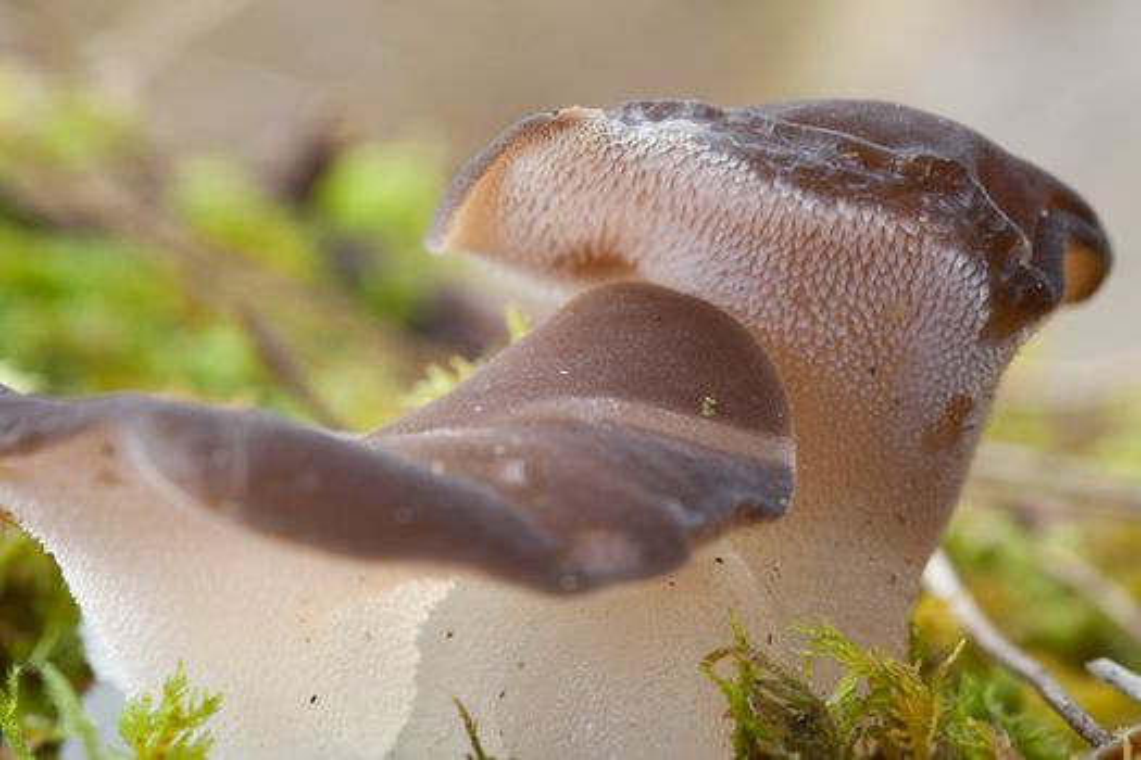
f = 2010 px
- the brown mushroom cap at (x=794, y=166) camera distance: 9 cm
